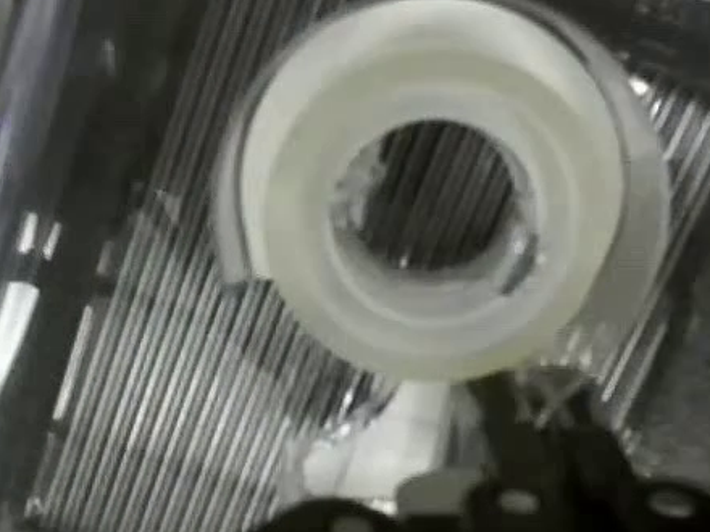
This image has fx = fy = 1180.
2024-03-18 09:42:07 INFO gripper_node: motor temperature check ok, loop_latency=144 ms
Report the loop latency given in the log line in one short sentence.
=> The loop latency is 144 ms.
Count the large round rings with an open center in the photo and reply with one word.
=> One
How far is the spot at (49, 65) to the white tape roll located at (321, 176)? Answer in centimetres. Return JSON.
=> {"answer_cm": 3.8}
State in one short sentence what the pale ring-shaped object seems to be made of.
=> It seems to be made of plastic.
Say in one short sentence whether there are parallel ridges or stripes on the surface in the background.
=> Yes, the background surface has parallel ridges or stripes.
